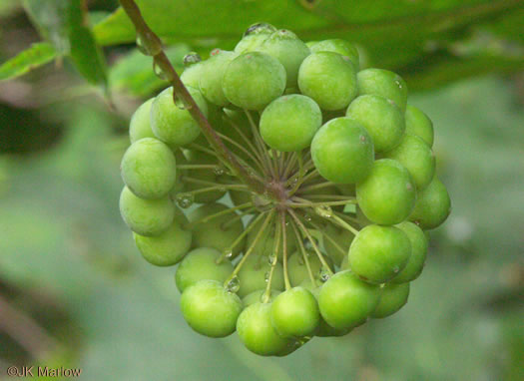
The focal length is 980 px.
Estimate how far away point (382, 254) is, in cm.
12.1
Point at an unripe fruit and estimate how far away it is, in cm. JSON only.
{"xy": [211, 308], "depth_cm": 13.0}
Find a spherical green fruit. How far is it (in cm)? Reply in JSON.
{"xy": [342, 151], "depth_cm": 11.9}
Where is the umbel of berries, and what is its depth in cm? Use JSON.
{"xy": [299, 197], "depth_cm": 13.4}
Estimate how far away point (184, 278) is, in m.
0.14
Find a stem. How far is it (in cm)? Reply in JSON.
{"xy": [284, 251], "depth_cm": 12.9}
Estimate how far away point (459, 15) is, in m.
0.18
